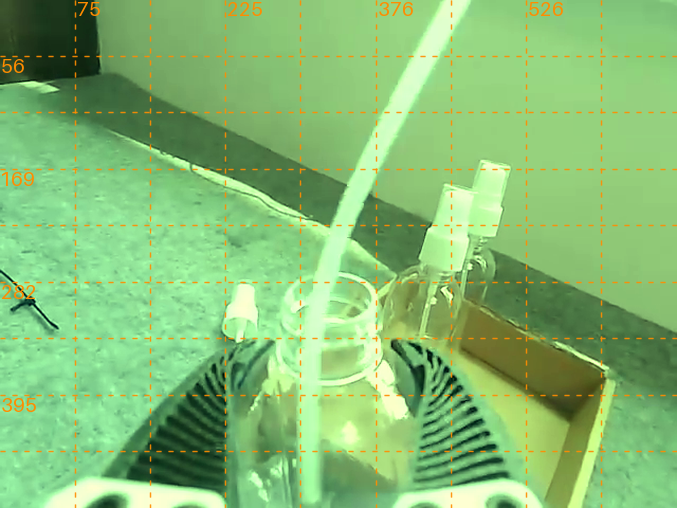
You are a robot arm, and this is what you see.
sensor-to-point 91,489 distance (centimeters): 6.8
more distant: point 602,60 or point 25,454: point 602,60
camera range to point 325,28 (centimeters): 48.4
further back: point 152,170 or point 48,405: point 152,170
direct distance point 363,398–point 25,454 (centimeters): 22.0
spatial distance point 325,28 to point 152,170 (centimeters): 22.7
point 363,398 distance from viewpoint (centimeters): 10.4
